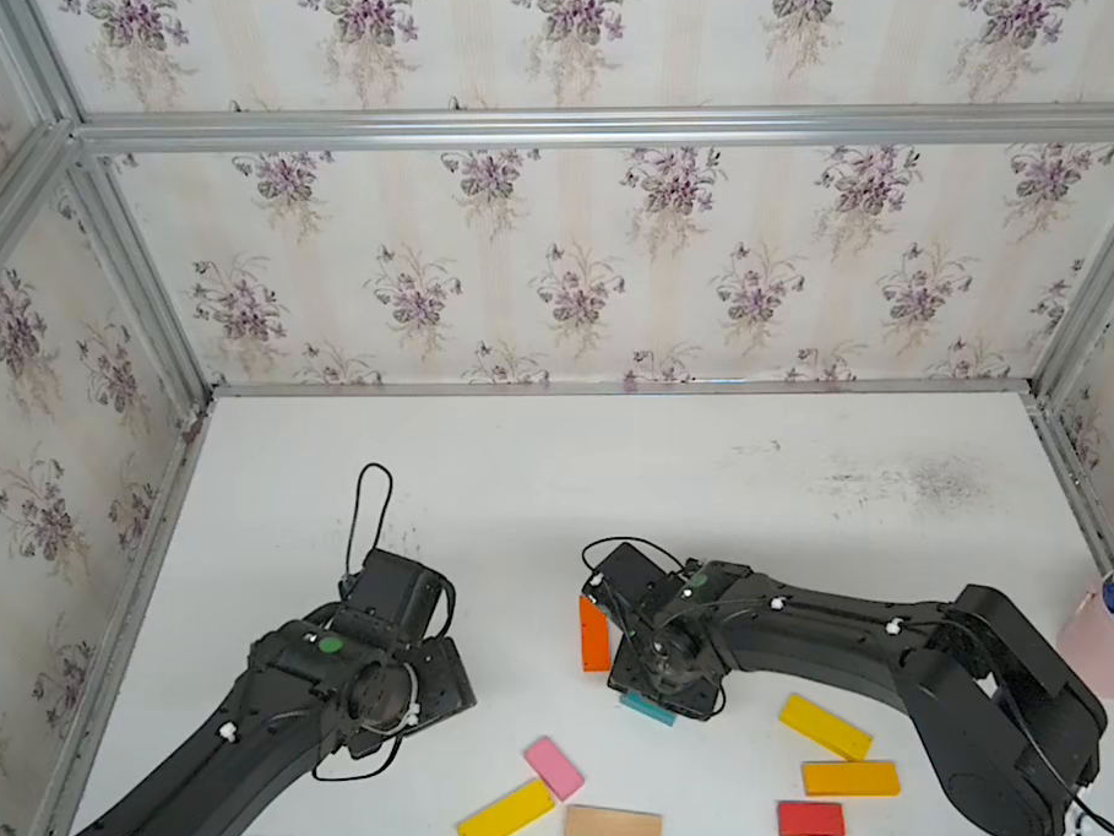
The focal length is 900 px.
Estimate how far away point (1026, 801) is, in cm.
49.9
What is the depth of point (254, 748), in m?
0.52
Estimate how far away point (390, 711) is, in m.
0.68
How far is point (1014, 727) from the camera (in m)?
0.53
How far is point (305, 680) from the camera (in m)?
0.57
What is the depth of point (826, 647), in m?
0.59
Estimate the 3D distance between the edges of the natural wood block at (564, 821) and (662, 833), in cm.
9.4
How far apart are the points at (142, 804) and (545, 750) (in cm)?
48.1
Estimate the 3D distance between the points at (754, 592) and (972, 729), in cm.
19.7
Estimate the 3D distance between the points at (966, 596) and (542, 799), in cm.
48.5
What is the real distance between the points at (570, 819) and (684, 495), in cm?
41.7
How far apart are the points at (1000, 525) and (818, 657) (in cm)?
61.8
